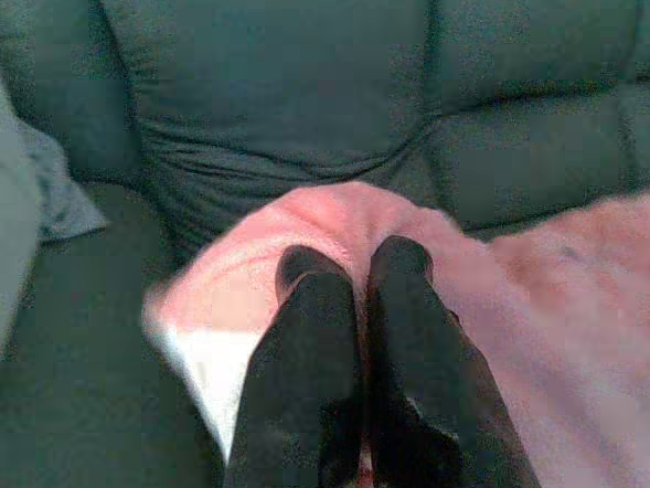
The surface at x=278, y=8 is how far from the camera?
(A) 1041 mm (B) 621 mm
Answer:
B
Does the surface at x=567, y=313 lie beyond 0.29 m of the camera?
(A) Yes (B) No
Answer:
B
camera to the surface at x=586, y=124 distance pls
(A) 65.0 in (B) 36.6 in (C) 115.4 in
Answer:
B
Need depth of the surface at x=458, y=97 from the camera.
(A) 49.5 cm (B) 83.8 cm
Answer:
B
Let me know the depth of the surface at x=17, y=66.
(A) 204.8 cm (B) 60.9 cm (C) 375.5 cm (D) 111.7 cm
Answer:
B
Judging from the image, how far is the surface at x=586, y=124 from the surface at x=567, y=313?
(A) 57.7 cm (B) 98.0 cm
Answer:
B
